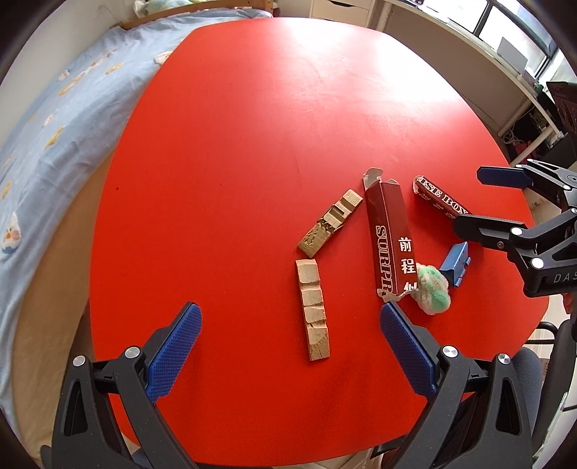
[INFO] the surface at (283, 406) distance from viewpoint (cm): 10.3
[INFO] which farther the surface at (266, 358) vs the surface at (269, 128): surface at (269, 128)
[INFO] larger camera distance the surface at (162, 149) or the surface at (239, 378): surface at (162, 149)
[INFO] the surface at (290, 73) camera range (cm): 20.8
